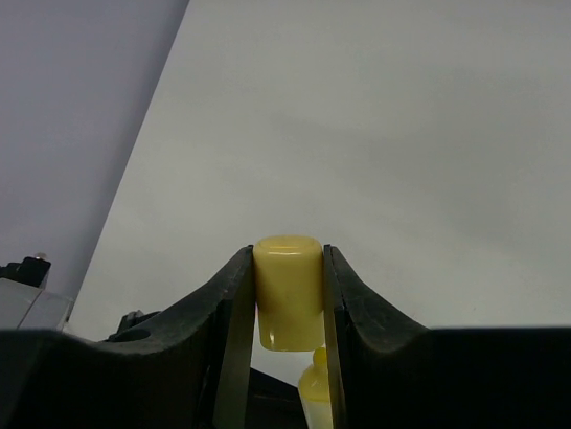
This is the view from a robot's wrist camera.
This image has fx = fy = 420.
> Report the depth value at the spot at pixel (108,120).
about 0.605 meters
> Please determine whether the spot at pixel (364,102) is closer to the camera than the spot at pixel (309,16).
yes
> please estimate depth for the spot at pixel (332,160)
about 0.379 meters
